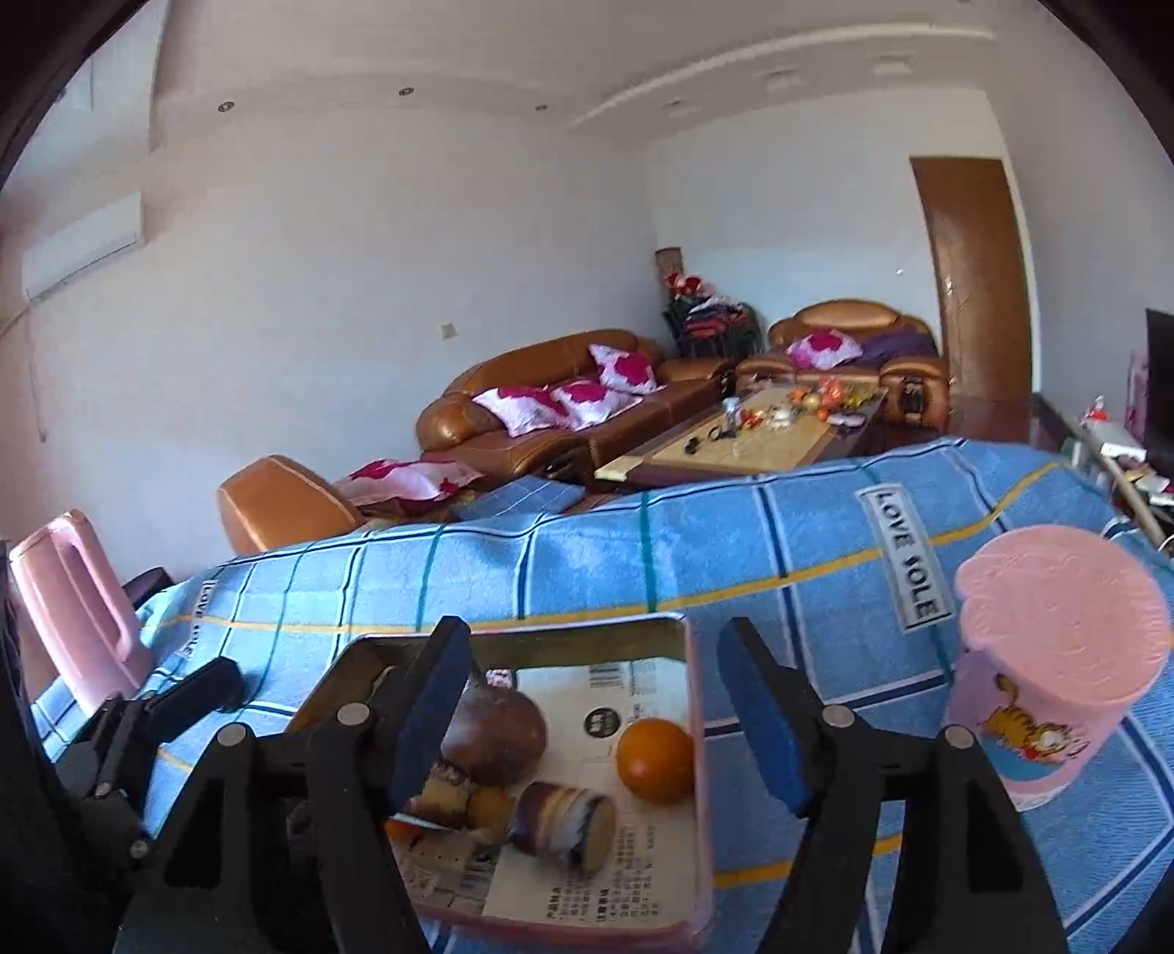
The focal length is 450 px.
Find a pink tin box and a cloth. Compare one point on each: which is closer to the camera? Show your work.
Pink tin box: pixel (593, 677), depth ≈ 23.3 cm
Cloth: pixel (527, 494), depth ≈ 149.0 cm
Compare the depths: 23.3 < 149.0
Closer to the camera: pink tin box
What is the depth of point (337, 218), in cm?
188.7
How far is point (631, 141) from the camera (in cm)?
339.4
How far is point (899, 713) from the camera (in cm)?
16.2
